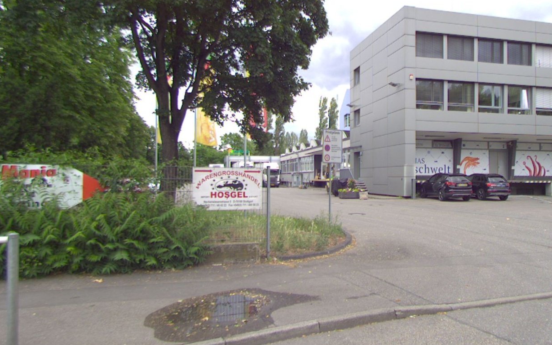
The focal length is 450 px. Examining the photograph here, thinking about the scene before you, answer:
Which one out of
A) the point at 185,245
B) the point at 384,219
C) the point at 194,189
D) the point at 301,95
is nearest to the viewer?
the point at 185,245

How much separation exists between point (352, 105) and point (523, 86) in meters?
14.0

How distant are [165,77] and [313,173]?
175 ft

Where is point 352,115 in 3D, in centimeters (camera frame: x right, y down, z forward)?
(696, -497, 3985)

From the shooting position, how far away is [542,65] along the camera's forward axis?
1214 inches

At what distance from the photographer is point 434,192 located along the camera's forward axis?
1098 inches

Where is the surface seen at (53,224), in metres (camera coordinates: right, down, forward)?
(-3.11, 0.71, 6.66)

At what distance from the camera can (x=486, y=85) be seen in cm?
3159

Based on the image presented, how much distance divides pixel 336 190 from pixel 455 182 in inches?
411

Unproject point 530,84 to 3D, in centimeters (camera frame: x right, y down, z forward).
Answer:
(1875, -624, 3107)

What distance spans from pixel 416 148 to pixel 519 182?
9070 mm

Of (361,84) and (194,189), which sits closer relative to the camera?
(194,189)

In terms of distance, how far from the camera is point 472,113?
2988cm

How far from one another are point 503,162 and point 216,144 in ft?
81.5

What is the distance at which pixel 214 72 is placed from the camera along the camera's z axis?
33.2 feet

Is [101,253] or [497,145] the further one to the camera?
[497,145]

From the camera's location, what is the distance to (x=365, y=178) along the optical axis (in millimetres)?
36466

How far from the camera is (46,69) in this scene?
28.7 metres

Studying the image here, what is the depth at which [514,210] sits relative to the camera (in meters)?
19.4

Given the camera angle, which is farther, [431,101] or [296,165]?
[296,165]

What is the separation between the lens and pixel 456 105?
32.8 m

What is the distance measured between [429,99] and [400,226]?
17870 millimetres

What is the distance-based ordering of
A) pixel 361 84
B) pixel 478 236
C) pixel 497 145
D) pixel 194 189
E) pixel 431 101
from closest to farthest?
1. pixel 194 189
2. pixel 478 236
3. pixel 431 101
4. pixel 497 145
5. pixel 361 84
